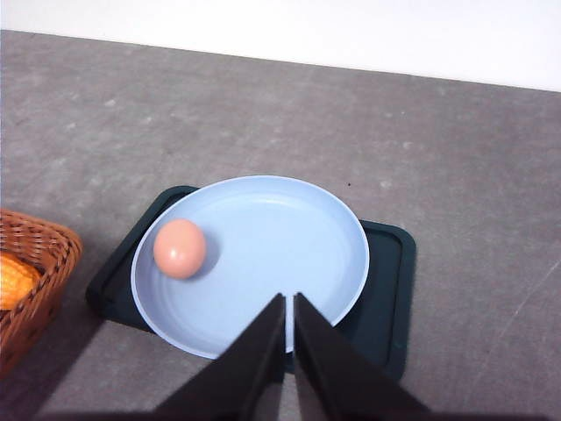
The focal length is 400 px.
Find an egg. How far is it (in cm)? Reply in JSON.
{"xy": [180, 245], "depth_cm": 32.5}
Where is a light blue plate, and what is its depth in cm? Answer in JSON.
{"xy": [281, 236], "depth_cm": 37.5}
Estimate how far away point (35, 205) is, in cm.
42.5
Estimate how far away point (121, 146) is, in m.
0.500
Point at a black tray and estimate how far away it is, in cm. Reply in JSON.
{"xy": [374, 326], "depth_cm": 31.4}
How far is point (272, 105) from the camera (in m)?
0.571
